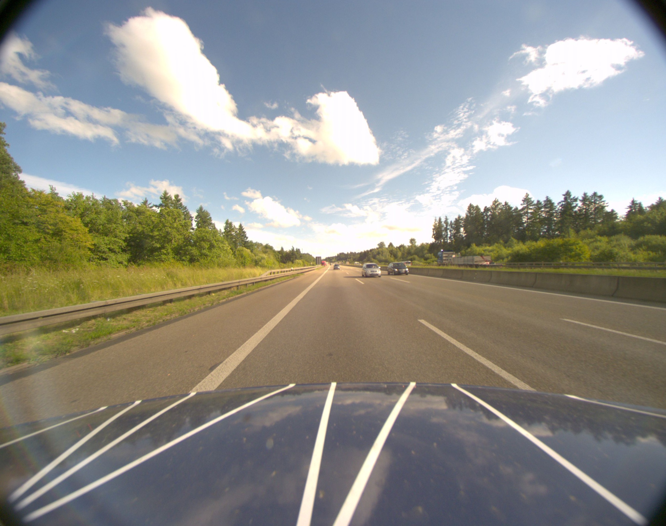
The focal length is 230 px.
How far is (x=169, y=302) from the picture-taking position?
794cm

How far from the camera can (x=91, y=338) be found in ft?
17.4

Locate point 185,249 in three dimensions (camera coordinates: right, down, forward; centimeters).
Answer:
(-3796, -424, 5982)

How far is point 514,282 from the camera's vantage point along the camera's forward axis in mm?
13868

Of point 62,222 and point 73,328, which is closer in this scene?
point 73,328

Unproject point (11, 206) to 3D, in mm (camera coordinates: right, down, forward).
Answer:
(-36030, -6565, 26104)

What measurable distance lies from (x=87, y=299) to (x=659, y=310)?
19.4m

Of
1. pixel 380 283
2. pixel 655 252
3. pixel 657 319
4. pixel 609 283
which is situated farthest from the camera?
pixel 655 252

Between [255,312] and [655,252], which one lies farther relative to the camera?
[655,252]

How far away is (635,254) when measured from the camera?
5736 centimetres

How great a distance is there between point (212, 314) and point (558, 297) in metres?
13.9

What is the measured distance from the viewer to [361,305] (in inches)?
364

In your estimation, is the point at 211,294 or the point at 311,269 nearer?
the point at 211,294

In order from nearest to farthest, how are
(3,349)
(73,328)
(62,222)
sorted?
(3,349) → (73,328) → (62,222)

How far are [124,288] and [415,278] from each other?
71.0 ft

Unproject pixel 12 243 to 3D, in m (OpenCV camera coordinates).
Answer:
(-32.86, -2.27, 23.85)

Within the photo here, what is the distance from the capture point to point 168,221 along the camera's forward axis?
58.5m

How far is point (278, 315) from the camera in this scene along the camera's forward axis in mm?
7897

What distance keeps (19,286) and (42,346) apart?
6.71m

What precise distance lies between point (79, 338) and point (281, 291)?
9911 mm

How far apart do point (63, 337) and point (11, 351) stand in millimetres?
792

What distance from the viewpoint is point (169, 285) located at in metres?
13.3

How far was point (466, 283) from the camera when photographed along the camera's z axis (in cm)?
1635
